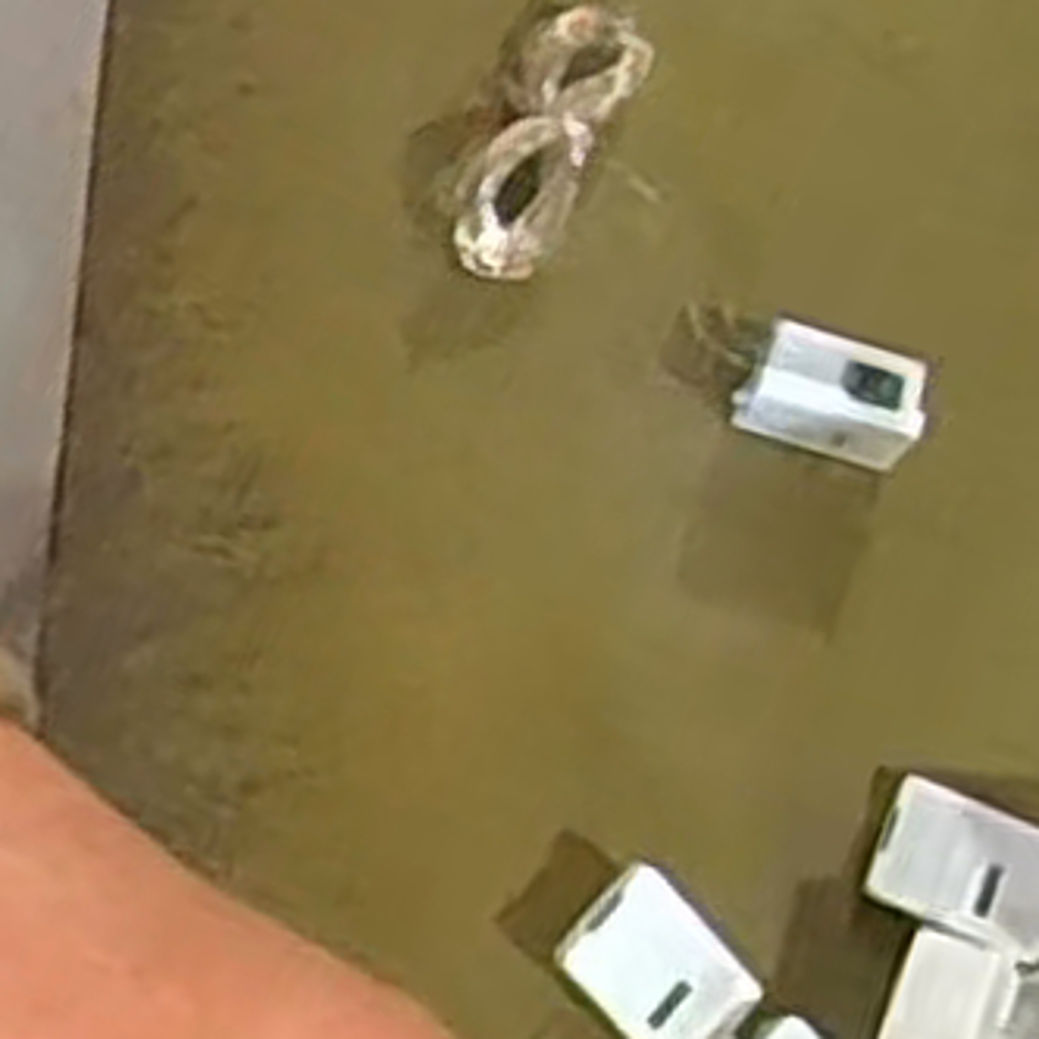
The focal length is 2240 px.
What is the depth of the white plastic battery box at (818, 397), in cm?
34.9
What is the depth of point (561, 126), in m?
0.361
